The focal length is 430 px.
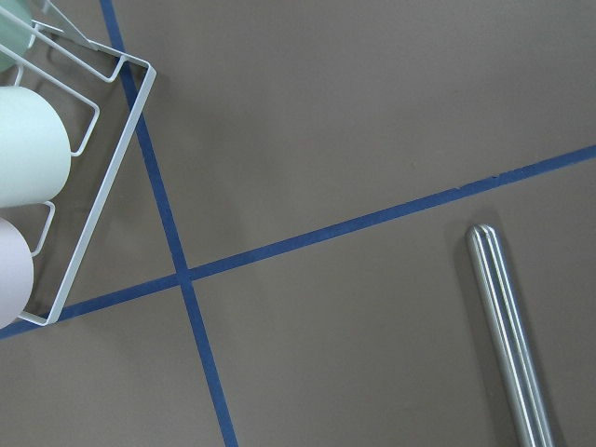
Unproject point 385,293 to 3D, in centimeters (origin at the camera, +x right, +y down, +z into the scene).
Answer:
(6.9, 5.4, 34.7)

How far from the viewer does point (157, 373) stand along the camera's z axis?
346 mm

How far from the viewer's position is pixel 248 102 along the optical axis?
0.359m

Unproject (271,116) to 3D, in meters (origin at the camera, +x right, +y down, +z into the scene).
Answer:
(-0.022, -0.090, 0.358)

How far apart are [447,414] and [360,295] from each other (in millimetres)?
115

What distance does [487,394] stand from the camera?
34.1 centimetres

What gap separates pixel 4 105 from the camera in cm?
24.5

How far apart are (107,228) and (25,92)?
12.4 centimetres

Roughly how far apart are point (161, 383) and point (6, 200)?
0.180m

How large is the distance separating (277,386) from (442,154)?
0.229 m

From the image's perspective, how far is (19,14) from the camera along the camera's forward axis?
282mm

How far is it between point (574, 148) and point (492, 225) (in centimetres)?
9.3

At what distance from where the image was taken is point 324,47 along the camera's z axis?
14.23 inches

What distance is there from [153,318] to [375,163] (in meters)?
0.220

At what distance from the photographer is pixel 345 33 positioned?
14.25 inches

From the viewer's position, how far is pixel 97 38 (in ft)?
1.198

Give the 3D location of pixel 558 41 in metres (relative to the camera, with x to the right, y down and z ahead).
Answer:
(0.216, -0.154, 0.358)

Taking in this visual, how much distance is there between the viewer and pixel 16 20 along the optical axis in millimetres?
264
